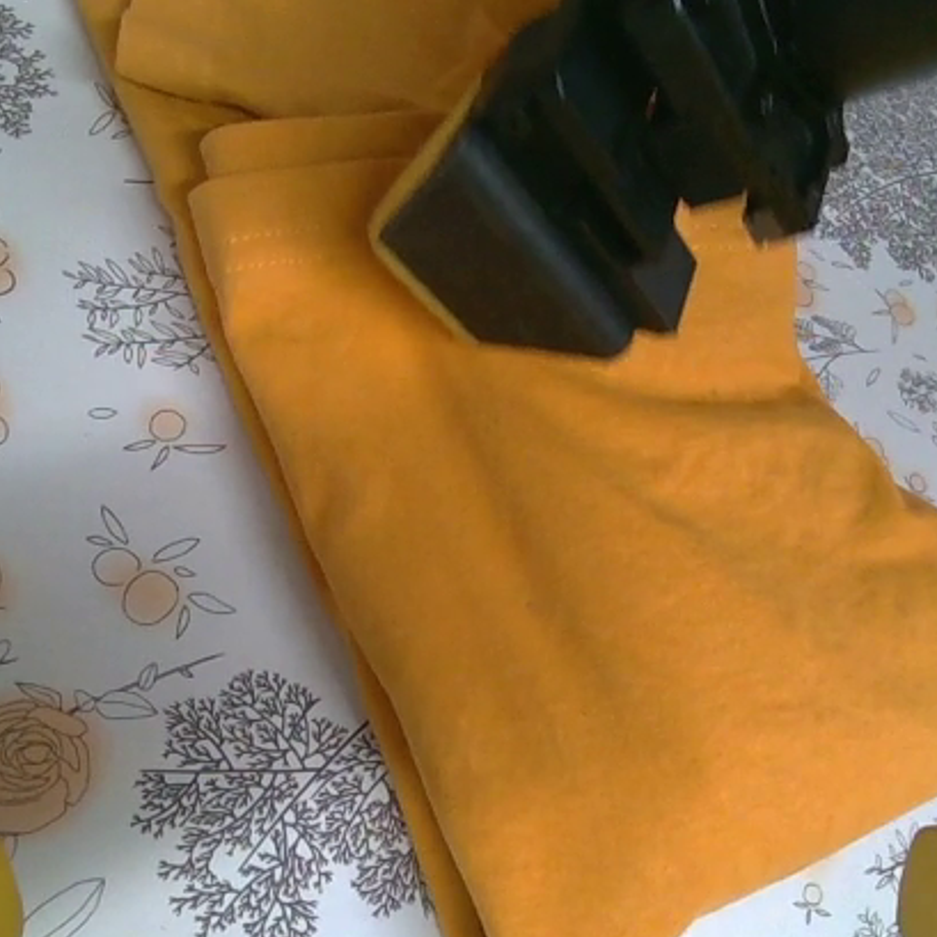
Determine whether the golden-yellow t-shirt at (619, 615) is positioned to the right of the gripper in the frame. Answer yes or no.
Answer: Yes.
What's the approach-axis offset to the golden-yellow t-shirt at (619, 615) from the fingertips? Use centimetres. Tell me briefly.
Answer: 9.9 cm in the pointing direction.
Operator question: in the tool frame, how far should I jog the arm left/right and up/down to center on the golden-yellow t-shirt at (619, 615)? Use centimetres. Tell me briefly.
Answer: You'd move 3.6 cm to the right and 2.6 cm down.
